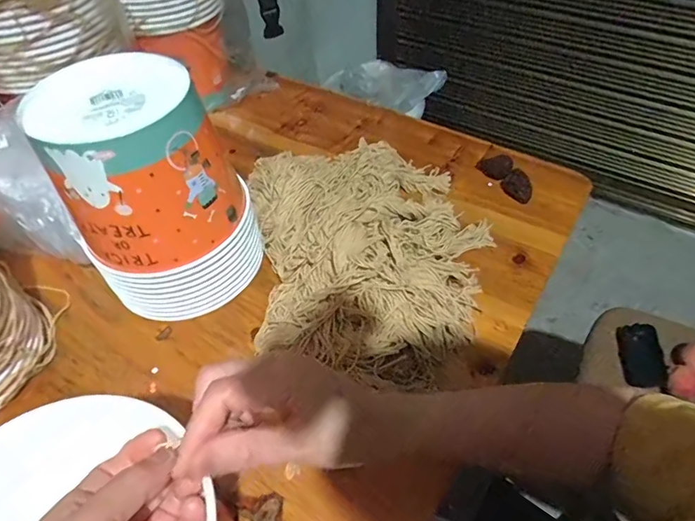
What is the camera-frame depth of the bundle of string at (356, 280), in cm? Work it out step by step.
Edges: (379, 141), (377, 388)
Actual size parallel to the image plane ~ 26.8 cm
Apparent size = sqrt((379 - 377)**2 + (388 - 141)**2) = 247 px
Focal length ~ 450 px
Depth = focal length * actual size / apparent size = 450 * 26.8 / 247 = 48.8 cm
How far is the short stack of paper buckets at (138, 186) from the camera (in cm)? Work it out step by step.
Edges: (84, 59), (215, 310)
Actual size parallel to the image plane ~ 27.4 cm
Apparent size = sqrt((215 - 84)**2 + (310 - 59)**2) = 283 px
Depth = focal length * actual size / apparent size = 450 * 27.4 / 283 = 43.6 cm
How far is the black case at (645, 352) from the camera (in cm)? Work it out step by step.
Edges: (634, 323), (650, 388)
Actual size parallel to the image plane ~ 10.8 cm
Apparent size = sqrt((650 - 634)**2 + (388 - 323)**2) = 67 px
Depth = focal length * actual size / apparent size = 450 * 10.8 / 67 = 72.5 cm
